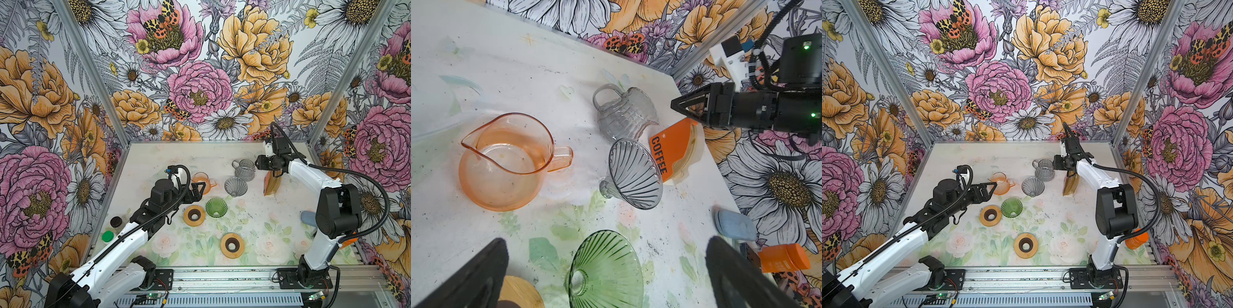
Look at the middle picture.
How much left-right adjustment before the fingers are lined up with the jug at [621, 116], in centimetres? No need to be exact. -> right: 3 cm
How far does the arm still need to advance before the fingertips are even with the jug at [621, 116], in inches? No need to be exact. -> 12 in
